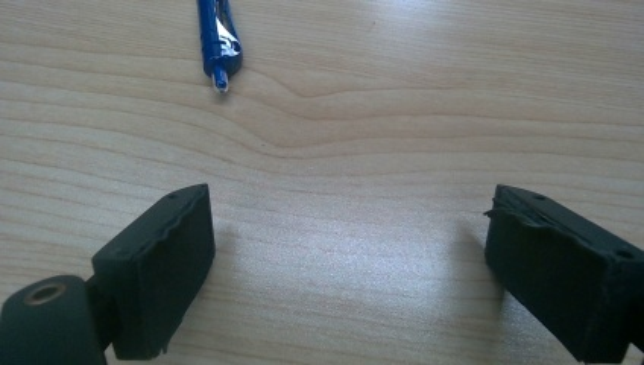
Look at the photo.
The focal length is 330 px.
Depth reading at the spot at (571, 192)? Roughly is fine. Answer: 113 millimeters
How far is the spot at (612, 165) from me, looking through this camera? Roughly is fine. Answer: 117 millimeters
how far away is the spot at (207, 49) from the camera in this shot
Roughly is fine. Answer: 134 millimeters
Is it the case that the spot at (231, 271) is closer to the camera than the spot at (485, 46)? Yes or no? Answer: yes
Camera distance of the spot at (220, 203)? Roughly is fine. Answer: 109 millimeters
How much is the distance from the spot at (220, 203) to the spot at (17, 187)? Roughly is fine. Answer: 70 millimeters
